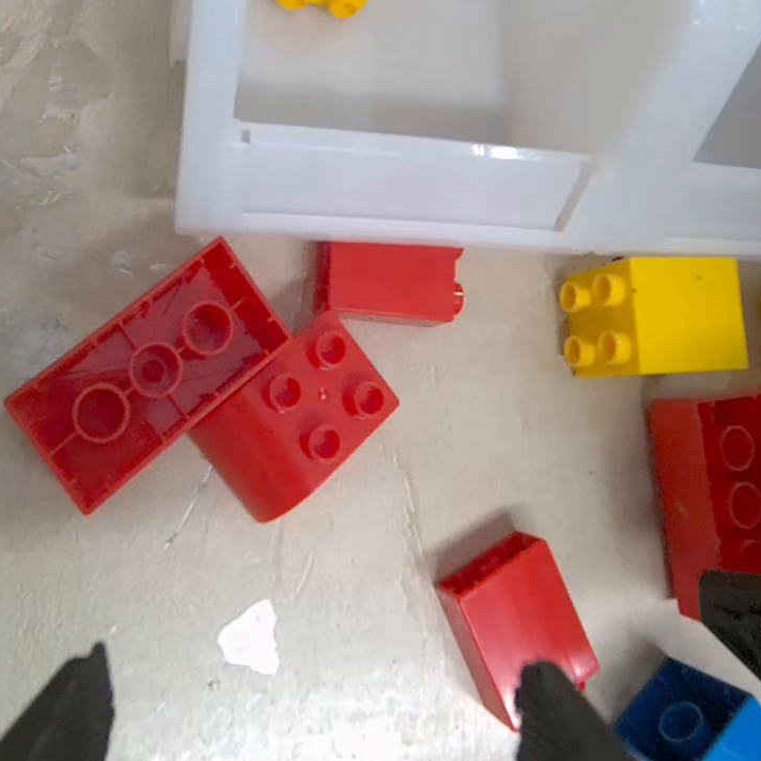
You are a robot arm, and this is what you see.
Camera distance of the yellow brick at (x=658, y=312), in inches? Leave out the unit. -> 7.9
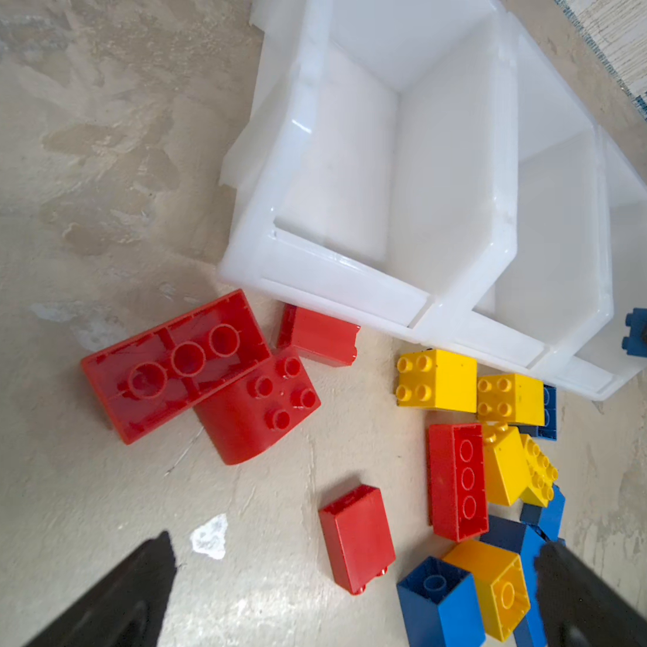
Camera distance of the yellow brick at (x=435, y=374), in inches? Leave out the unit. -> 8.8
